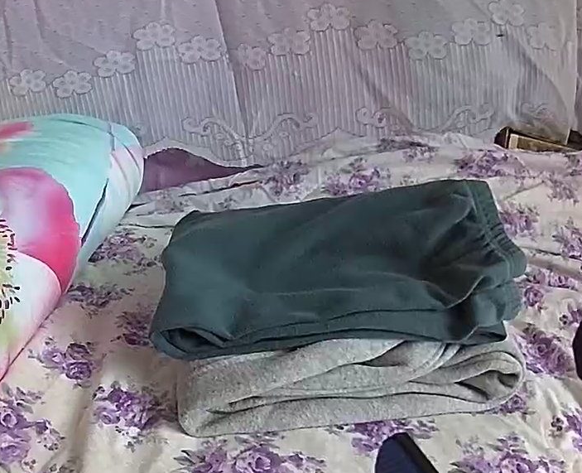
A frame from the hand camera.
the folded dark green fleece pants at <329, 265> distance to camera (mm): 361
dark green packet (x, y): not in the image
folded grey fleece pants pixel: <345, 389>
